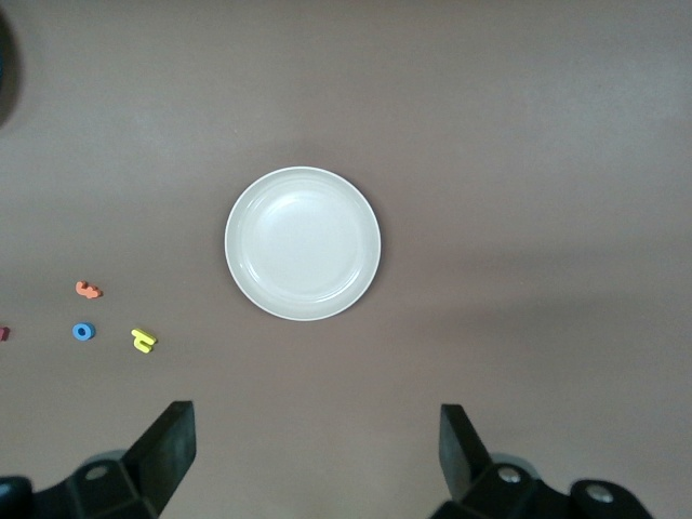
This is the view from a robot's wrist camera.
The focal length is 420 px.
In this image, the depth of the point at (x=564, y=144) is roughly 0.526 metres.
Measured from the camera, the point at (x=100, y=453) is 0.618 metres away.
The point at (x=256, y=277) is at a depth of 0.557 metres.
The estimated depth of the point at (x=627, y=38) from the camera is 0.502 metres.
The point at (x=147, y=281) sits 0.568 metres from the camera.
